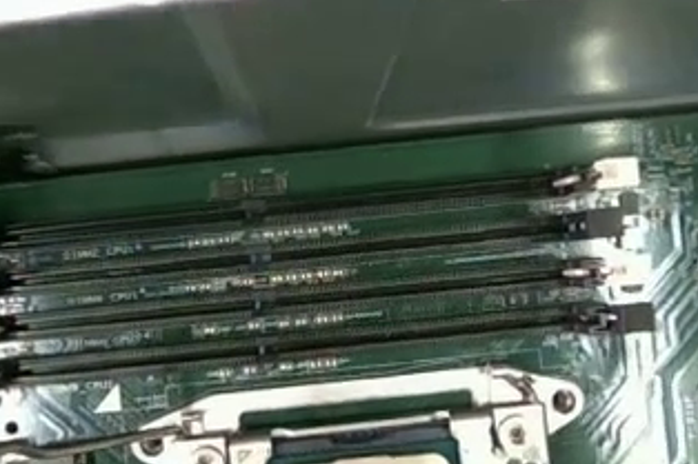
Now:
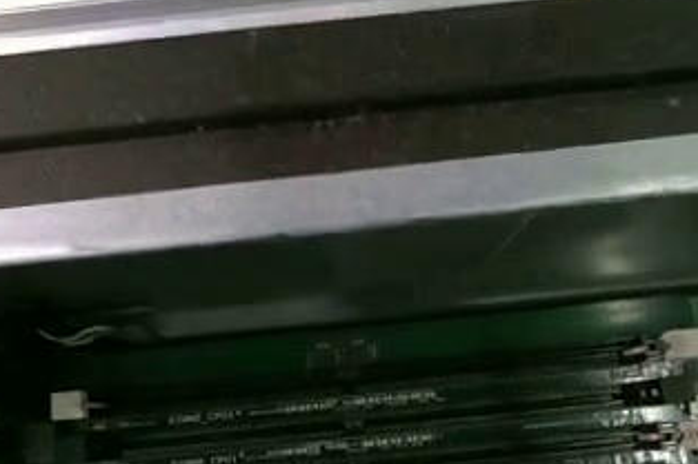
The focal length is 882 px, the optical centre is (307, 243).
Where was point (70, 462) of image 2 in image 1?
out of view
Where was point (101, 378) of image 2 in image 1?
out of view
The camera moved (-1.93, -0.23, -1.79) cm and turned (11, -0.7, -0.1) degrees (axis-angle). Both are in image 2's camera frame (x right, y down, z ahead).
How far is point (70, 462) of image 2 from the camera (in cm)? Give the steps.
Same point in image 1: out of view, so can't triangulate
Depth ≈ 19.6 cm
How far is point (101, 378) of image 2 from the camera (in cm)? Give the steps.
Same point in image 1: out of view, so can't triangulate
Depth ≈ 21.9 cm
